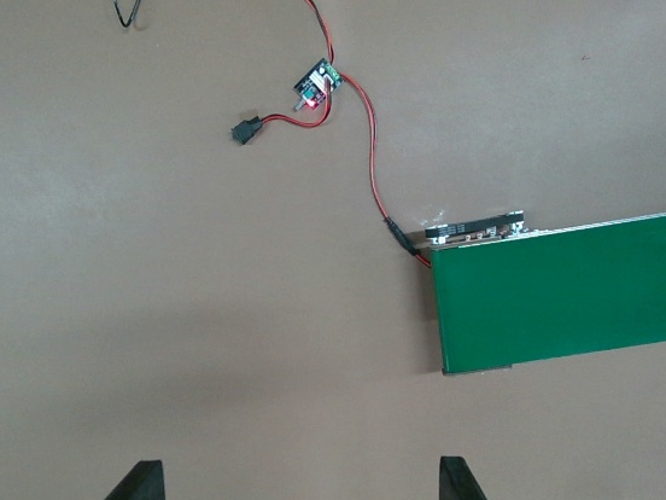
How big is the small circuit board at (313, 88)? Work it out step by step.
Actual size ≈ 6.2 cm
Edges: (295, 107), (333, 69)
Size in the image = √((333 − 295)² + (107 − 69)²) = 54 px
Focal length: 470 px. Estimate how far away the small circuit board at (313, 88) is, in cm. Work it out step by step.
Distance from the camera = focal length × actual size / size in the image = 470 × 6.2 / 54 = 54.0 cm
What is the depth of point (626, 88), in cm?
56.5
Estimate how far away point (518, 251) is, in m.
0.530
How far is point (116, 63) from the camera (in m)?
0.560
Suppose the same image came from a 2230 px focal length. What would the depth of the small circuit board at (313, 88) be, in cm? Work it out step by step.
Distance from the camera = focal length × actual size / size in the image = 2230 × 6.2 / 54 = 256.0 cm
